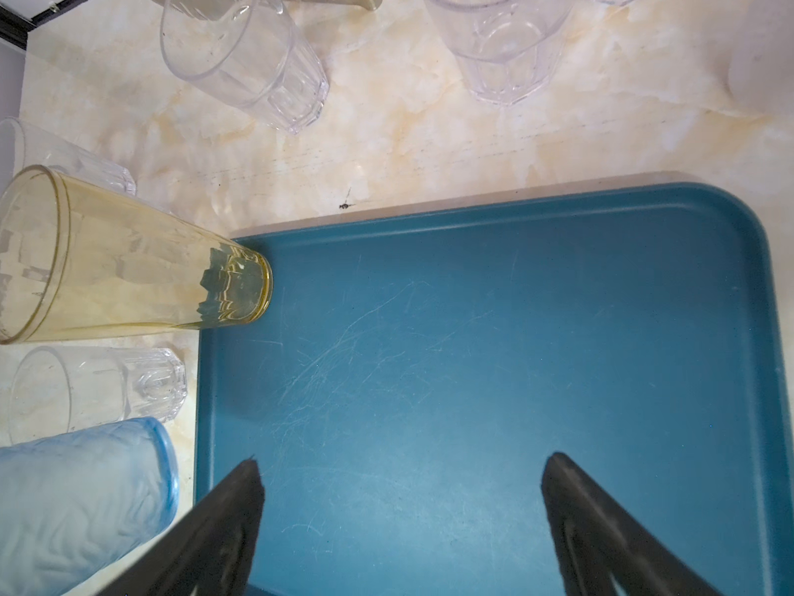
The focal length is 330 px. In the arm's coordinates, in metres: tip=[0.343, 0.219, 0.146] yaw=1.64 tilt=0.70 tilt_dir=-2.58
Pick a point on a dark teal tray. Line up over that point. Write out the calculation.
Dark teal tray: at (460, 342)
Where the gripper would land: (482, 402)
Error right in the picture ≈ -0.013 m
Error up in the picture ≈ 0.035 m
Picture right, in the arm's axes = (cos(yaw), sin(yaw)) = (cos(1.64), sin(1.64)) = (-0.069, 0.998)
Picture up, in the arm's axes = (-sin(yaw), cos(yaw)) = (-0.998, -0.069)
Move = error right · picture right + error up · picture up = -0.013 · (-0.069, 0.998) + 0.035 · (-0.998, -0.069) = (-0.034, -0.015) m
Target = tip + move = (0.343, 0.219) + (-0.034, -0.015) = (0.309, 0.204) m
Length of the move = √((-0.034)² + (-0.015)²) = 0.037 m
Lined up to begin with (within 0.02 m)? 0.037 ≥ 0.02, so no
